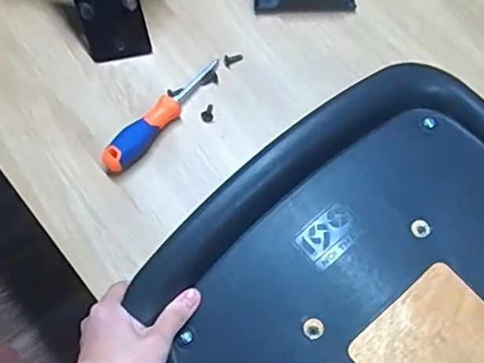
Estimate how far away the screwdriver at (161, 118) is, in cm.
63.0
